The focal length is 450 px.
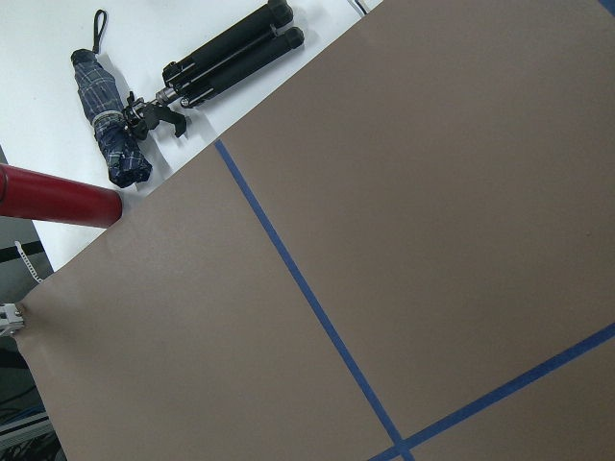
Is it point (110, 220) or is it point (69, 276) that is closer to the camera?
point (69, 276)

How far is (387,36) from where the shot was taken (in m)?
0.484

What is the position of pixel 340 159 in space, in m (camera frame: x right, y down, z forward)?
(0.036, -0.081, 0.492)

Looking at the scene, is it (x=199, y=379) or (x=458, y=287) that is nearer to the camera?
(x=458, y=287)

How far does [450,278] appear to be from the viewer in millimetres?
446

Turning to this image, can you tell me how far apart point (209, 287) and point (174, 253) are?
0.066 meters

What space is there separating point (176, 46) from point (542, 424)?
0.692 metres

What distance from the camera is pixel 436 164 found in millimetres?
458

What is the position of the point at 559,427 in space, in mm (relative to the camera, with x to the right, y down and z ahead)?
(229, 177, 405)

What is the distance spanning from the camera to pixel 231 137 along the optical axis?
53.9 cm

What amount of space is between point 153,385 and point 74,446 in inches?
5.86

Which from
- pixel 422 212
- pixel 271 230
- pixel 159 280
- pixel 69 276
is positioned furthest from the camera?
pixel 69 276

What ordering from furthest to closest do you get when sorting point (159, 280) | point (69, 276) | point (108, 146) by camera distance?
1. point (108, 146)
2. point (69, 276)
3. point (159, 280)

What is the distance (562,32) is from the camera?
428mm

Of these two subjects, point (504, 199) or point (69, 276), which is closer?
point (504, 199)

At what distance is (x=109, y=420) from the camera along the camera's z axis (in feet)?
1.859

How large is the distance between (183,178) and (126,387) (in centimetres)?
27.3

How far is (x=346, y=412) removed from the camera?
1.541ft

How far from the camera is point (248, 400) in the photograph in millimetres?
507

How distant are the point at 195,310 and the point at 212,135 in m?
0.269

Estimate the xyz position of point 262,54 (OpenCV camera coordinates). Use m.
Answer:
(-0.062, -0.248, 0.618)

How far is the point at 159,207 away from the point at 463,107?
1.236 feet

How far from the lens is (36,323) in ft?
2.022
